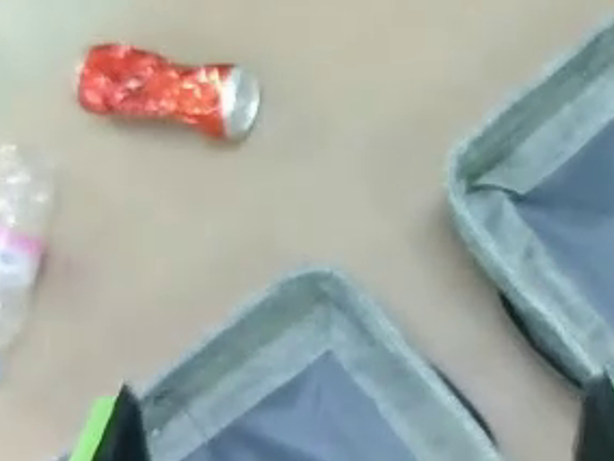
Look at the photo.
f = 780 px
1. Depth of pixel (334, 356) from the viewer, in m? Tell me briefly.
Seen from the camera, pixel (334, 356) lies at a depth of 0.484 m.
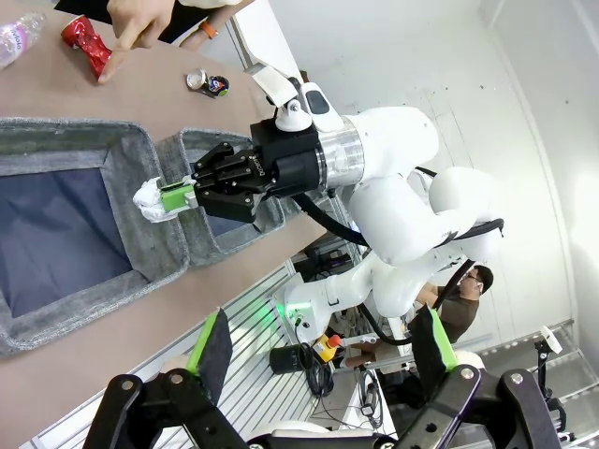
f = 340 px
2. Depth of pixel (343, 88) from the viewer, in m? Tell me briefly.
Seen from the camera, pixel (343, 88) lies at a depth of 3.544 m.
